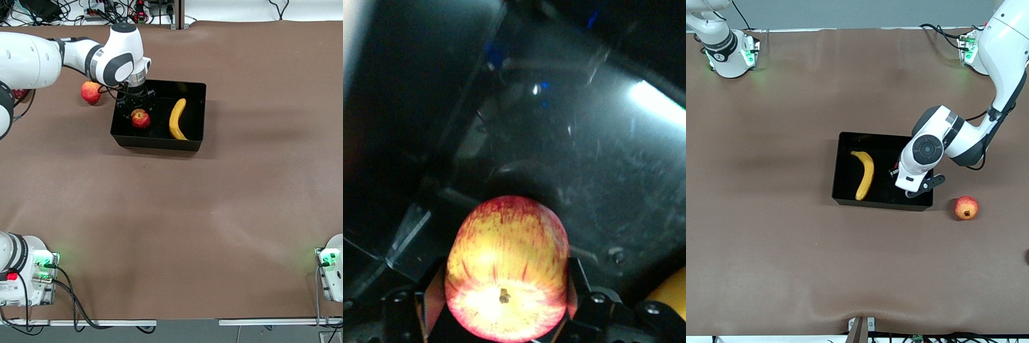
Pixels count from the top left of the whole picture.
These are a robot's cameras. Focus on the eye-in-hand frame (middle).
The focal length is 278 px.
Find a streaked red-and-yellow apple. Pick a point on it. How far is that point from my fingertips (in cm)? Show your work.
Where the fingertips would meet: pixel (506, 279), depth: about 16.4 cm
Streaked red-and-yellow apple: pixel (507, 268), depth: about 12.9 cm
Forward = object depth - fingertip depth = 12.9 - 16.4 = -3.5 cm
Right of the fingertips: about 0.3 cm
Down from the fingertips: about -1.8 cm
Total distance = sqrt(forward^2 + right^2 + down^2) = sqrt((-3.5)^2 + 0.3^2 + (-1.8)^2) = 3.9 cm
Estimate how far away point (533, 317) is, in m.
0.138
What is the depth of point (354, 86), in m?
0.082
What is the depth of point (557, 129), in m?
0.176
